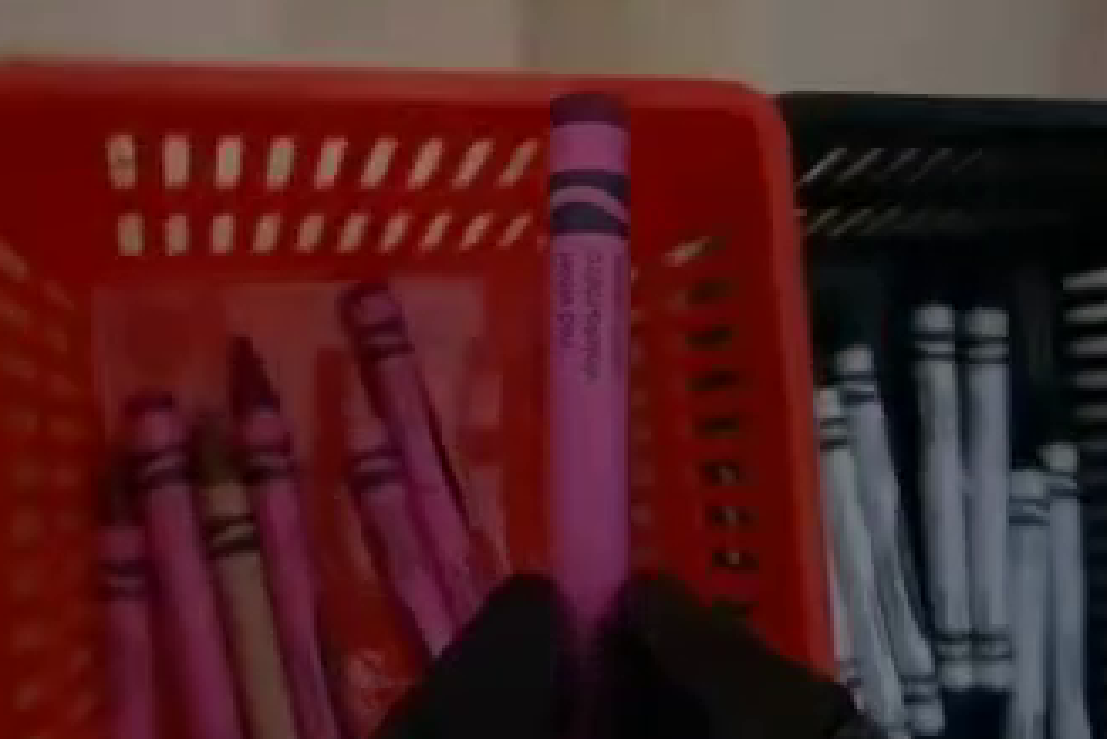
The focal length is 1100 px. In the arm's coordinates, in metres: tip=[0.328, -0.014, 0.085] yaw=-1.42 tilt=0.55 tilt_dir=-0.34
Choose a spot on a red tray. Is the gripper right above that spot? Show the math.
Red tray: pixel (25, 197)
Where the gripper would land: (430, 614)
Error right in the image: about -0.063 m
Error up in the image: about 0.056 m
Image right, in the arm's axes = (cos(yaw), sin(yaw)) = (cos(-1.42), sin(-1.42)) = (0.150, -0.989)
Image up, in the arm's axes = (-sin(yaw), cos(yaw)) = (0.989, 0.150)
Move = error right * image right + error up * image up = -0.063 * (0.150, -0.989) + 0.056 * (0.989, 0.150) = (0.046, 0.071) m
New position = tip + move = (0.328, -0.014) + (0.046, 0.071) = (0.374, 0.057) m
Distance to move = sqrt(0.046^2 + 0.071^2) = 0.085 m
Lined up (within 0.02 m)? 0.085 >= 0.02, so no
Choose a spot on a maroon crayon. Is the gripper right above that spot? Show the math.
Maroon crayon: pixel (585, 332)
Where the gripper would land: (430, 614)
Error right in the image: about -0.006 m, ignoring height (the point only appears right of the landing spot because of the viewpoint)
Error up in the image: about 0.028 m
Image right, in the arm's axes = (cos(yaw), sin(yaw)) = (cos(-1.42), sin(-1.42)) = (0.150, -0.989)
Image up, in the arm's axes = (-sin(yaw), cos(yaw)) = (0.989, 0.150)
Move = error right * image right + error up * image up = -0.006 * (0.150, -0.989) + 0.028 * (0.989, 0.150) = (0.027, 0.010) m
New position = tip + move = (0.328, -0.014) + (0.027, 0.010) = (0.355, -0.004) m
Distance to move = sqrt(0.027^2 + 0.010^2) = 0.029 m
Lined up (within 0.02 m)? 0.029 >= 0.02, so no
